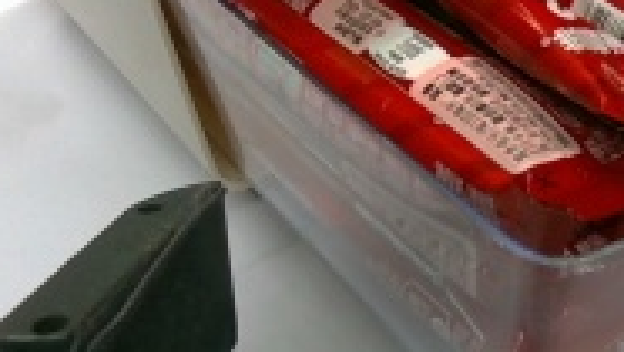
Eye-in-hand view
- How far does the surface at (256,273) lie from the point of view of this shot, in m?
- Approx. 0.178 m
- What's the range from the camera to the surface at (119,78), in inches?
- Approx. 9.5 in
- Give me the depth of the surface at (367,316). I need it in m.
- Approx. 0.163 m
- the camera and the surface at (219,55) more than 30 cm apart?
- No
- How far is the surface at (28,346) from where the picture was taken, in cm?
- Approx. 6.8 cm
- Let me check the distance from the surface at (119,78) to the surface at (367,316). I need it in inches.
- Approx. 4.8 in
